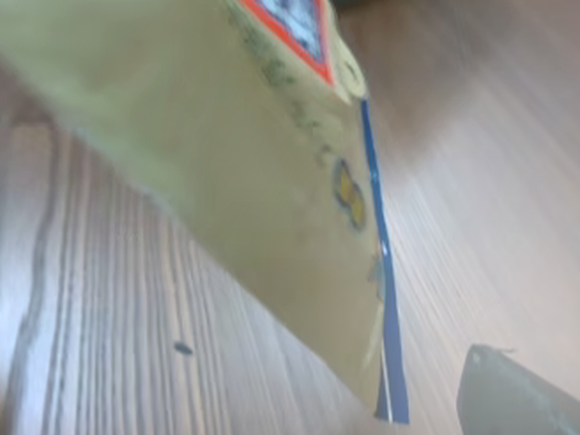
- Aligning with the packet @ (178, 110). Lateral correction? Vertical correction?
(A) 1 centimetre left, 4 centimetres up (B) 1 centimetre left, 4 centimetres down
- (A) 1 centimetre left, 4 centimetres up
